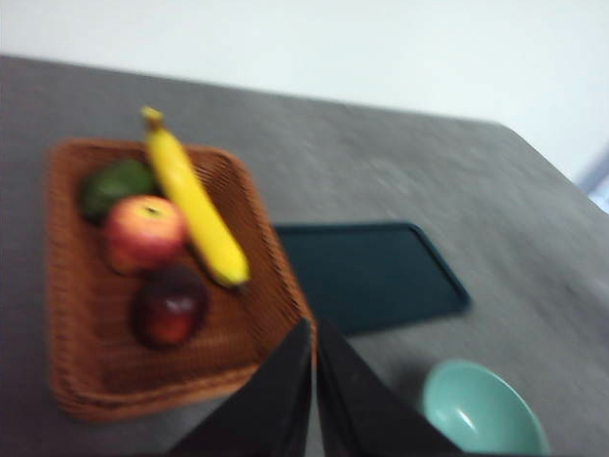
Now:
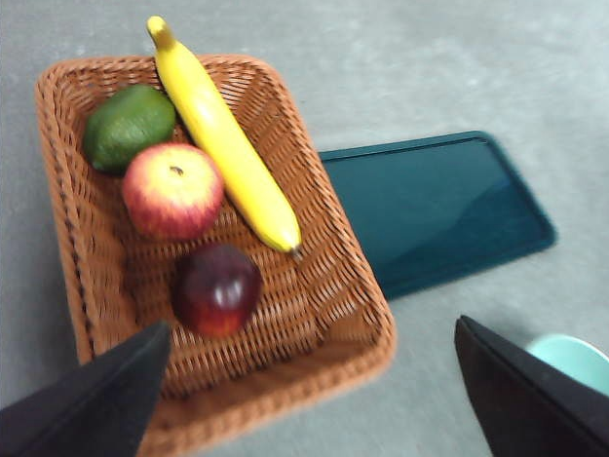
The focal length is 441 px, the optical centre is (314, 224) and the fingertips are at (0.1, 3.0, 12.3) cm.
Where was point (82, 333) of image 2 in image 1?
[52, 328]
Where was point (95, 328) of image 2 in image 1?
[64, 329]
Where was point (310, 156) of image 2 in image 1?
[261, 217]
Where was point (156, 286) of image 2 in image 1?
[118, 309]
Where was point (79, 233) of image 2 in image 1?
[61, 252]
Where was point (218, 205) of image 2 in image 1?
[180, 242]
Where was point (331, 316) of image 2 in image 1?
[269, 341]
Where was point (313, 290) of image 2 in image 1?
[255, 323]
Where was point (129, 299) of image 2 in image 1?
[93, 315]
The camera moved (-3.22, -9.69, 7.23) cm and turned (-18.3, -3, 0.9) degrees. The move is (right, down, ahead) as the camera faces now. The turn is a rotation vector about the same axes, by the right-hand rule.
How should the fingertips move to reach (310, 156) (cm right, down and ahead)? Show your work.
Match in image 1: (261, 217)
Lens distortion: small
With the camera's turn undone = (261, 217) rotated by (18.3, 3, -0.9) degrees = (281, 71)
Parallax in y = 71 - 156 = -85 px
Pixels from centre = 71 - 224 = -153 px
Depth = (focal length * move down - pixels from centre * move ahead) / parallax = (441 * (-9.69) - (-153) * 7.23) / (-85) = (-4273.29 - (-1106.19)) / (-85) = -3167.1 / (-85) = 37.3 cm
Right of the camera = (x - centre x) * depth / focal length = (310 - 314) * 37.3 / 441 = -0.3 cm
Down from the camera = (y - centre y) * depth / focal length = (156 - 224) * 37.3 / 441 = -5.8 cm
From the fingertips = (right, down, depth) - fingertips = (-0.3, -5.8, 37.3) - (0.1, 3.0, 12.3) = (-0.4, -8.8, 25.0) cm
Would closing now pinch that exact spot? no
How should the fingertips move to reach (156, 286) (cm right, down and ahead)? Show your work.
Match in image 1: (118, 309)
Lens distortion: small
With the camera's turn undone = (118, 309) rotated by (18.3, 3, -0.9) degrees = (147, 169)
Parallax in y = 169 - 286 = -117 px
Pixels from centre = 169 - 224 = -55 px
Depth = (focal length * move down - pixels from centre * move ahead) / parallax = (441 * (-9.69) - (-55) * 7.23) / (-117) = (-4273.29 - (-397.65)) / (-117) = -3875.64 / (-117) = 33.1 cm
Right of the camera = (x - centre x) * depth / focal length = (156 - 314) * 33.1 / 441 = -11.9 cm
Down from the camera = (y - centre y) * depth / focal length = (286 - 224) * 33.1 / 441 = 4.7 cm
From the fingertips = (right, down, depth) - fingertips = (-11.9, 4.7, 33.1) - (0.1, 3.0, 12.3) = (-12.0, 1.7, 20.8) cm
Would closing now pinch that exact spot? no
